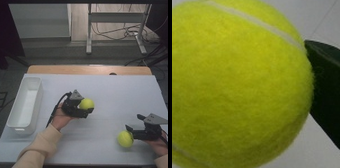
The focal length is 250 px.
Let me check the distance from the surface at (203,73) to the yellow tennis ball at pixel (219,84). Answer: 6mm
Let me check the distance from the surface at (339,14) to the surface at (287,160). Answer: 187mm
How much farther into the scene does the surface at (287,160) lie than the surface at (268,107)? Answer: 112mm
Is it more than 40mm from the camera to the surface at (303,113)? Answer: Yes
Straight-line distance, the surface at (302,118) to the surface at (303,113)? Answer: 2mm
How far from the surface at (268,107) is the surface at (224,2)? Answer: 40mm
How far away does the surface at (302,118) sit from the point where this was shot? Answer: 93mm
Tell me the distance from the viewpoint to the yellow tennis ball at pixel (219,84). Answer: 75mm
